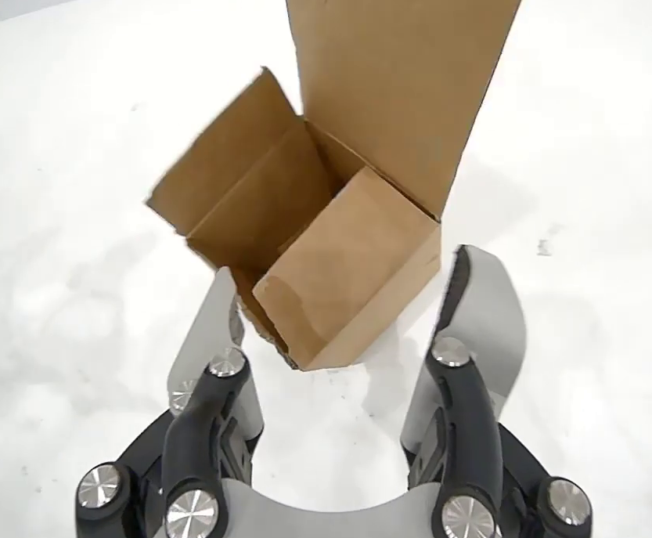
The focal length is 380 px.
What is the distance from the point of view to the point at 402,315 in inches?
8.72

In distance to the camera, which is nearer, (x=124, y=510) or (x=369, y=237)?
(x=124, y=510)

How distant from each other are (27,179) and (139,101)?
0.134 m

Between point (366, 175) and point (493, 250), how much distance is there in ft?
0.329

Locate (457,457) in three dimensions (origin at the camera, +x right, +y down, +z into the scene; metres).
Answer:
(0.023, 0.034, 0.066)

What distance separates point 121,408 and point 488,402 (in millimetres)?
279

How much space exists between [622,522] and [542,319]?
0.344 ft

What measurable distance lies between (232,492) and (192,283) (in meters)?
0.225

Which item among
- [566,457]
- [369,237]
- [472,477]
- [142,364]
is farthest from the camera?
[142,364]

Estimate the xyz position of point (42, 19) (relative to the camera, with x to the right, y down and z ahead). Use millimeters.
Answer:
(-308, -269, 392)

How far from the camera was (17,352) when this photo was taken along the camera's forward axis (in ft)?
1.031

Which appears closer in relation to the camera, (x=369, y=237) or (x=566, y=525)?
(x=566, y=525)

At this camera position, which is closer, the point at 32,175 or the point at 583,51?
the point at 583,51

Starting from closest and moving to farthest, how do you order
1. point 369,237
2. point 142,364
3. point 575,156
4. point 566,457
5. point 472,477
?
point 472,477 < point 369,237 < point 566,457 < point 575,156 < point 142,364

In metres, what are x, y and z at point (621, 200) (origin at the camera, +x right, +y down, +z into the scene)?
(0.161, -0.037, 0.193)

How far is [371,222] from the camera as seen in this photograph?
15.3 cm

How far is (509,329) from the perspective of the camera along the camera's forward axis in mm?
84

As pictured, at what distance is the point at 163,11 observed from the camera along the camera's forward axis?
1.096 feet

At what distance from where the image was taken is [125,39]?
343mm

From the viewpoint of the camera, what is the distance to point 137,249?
0.294m

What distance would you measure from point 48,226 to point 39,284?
0.051 metres

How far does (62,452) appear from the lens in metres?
0.283

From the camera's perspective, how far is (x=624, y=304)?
184mm
